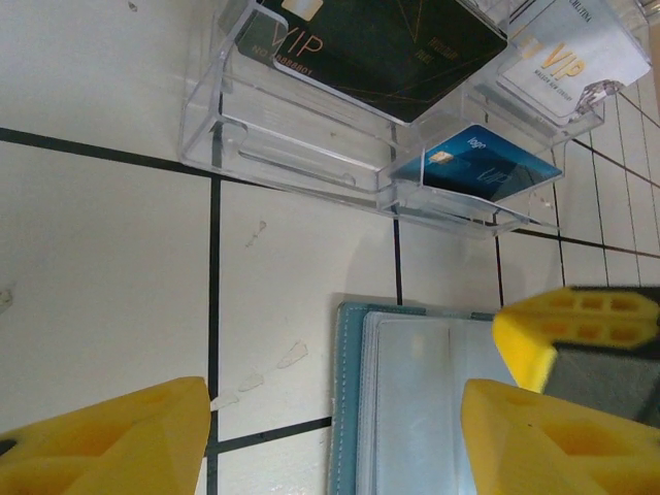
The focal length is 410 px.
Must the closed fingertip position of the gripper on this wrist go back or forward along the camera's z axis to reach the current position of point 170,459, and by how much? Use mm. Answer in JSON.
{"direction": "back", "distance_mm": 20}

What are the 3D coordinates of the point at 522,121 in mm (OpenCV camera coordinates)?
(103, -68, 214)

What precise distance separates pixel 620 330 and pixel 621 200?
0.369m

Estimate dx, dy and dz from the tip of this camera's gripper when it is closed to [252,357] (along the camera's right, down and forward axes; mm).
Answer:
(-30, 7, 62)

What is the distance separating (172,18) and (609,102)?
506 mm

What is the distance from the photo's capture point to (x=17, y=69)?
120mm

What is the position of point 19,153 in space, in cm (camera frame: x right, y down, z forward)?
(-9.0, -2.8, 11.8)

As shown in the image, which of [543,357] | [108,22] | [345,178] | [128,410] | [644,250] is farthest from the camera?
[644,250]

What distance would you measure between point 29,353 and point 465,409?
11.8 centimetres

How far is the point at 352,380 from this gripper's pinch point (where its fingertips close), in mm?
86

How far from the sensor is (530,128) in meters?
0.219

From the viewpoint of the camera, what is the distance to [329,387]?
176 mm

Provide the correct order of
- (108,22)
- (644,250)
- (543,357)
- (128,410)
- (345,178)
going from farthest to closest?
(644,250) > (345,178) > (543,357) > (108,22) > (128,410)

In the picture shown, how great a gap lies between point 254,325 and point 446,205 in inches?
5.56

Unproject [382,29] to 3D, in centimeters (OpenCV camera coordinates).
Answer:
(1.8, -7.6, 13.9)

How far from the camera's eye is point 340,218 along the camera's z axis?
19.1 centimetres

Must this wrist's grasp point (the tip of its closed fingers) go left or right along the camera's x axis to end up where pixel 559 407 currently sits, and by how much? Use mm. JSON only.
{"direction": "right", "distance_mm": 41}

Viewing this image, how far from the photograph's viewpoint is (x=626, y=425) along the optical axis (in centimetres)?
7.0

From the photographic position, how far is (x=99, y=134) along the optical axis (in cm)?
13.2

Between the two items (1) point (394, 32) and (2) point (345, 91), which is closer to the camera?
(1) point (394, 32)

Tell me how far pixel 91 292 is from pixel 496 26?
166 millimetres

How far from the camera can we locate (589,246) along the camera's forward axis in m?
0.375

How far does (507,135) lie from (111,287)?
7.81 inches

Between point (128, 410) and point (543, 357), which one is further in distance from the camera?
point (543, 357)

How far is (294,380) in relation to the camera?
165 millimetres

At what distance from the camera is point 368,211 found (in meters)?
0.203

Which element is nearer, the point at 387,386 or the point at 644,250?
the point at 387,386
